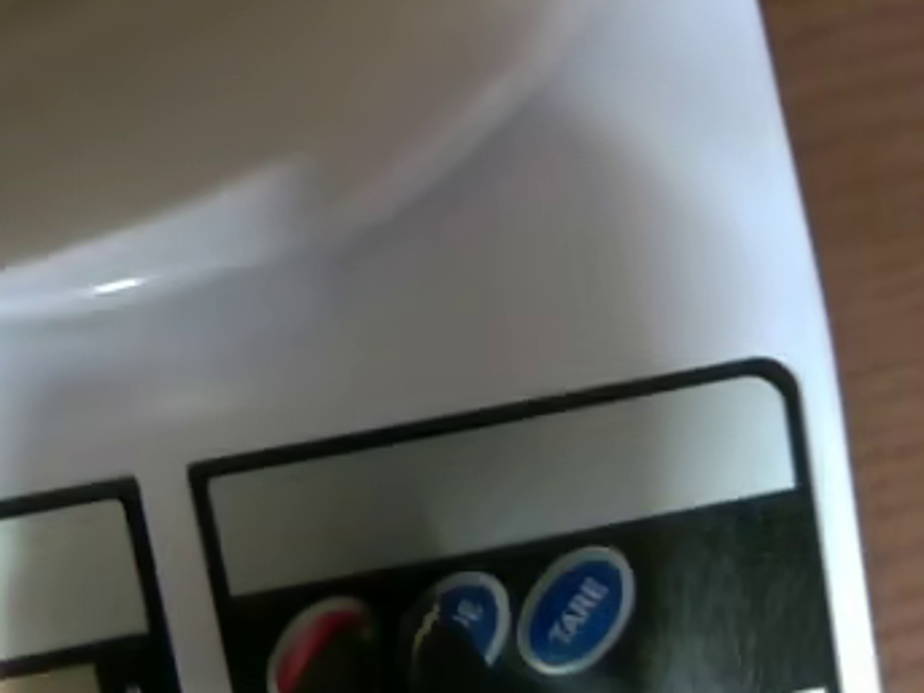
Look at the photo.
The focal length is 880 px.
(1) For a two-finger grasp, how wide is the blue button at pixel (575, 616)? Give it in cm. Answer in a sentence.
Solution: The real width of the blue button at pixel (575, 616) is roughly 1.2 cm.
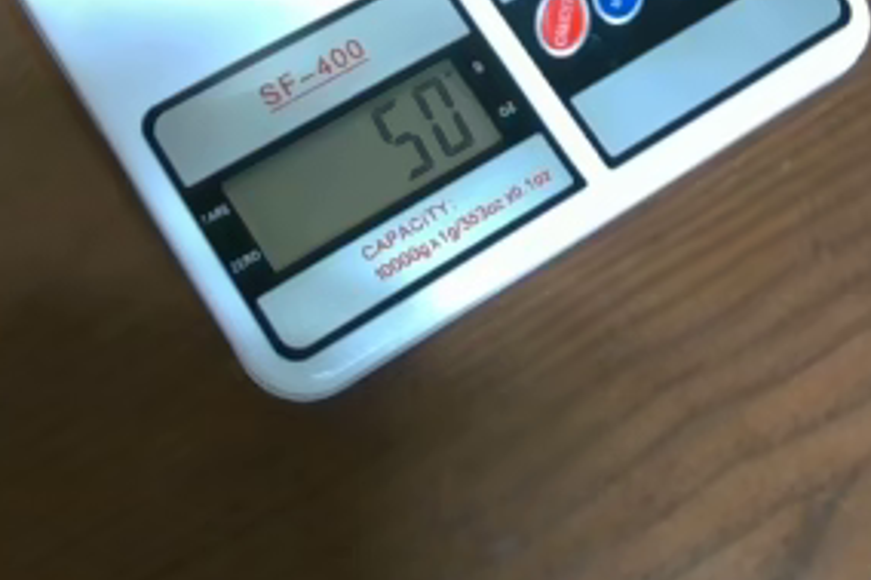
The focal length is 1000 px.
(2) For a two-finger grasp, how wide is the display at pixel (406, 136)? Give it in cm. Answer in a sentence.
Solution: The real width of the display at pixel (406, 136) is roughly 1.9 cm.
